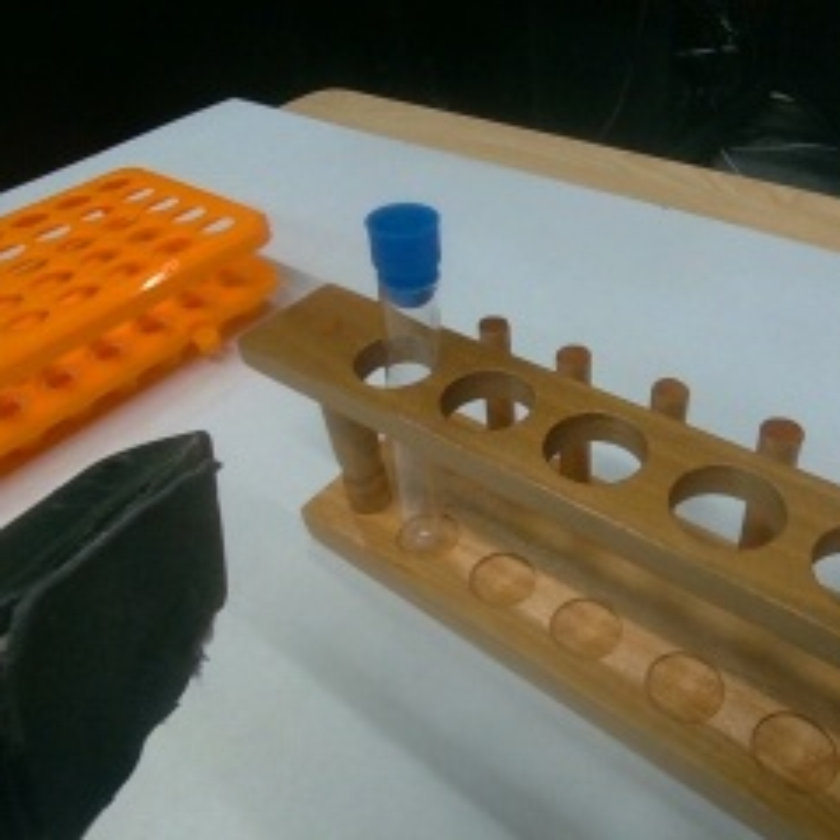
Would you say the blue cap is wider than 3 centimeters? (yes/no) No
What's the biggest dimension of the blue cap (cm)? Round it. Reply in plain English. 2 centimeters.
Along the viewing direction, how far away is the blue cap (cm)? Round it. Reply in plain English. It's 17 centimeters away.
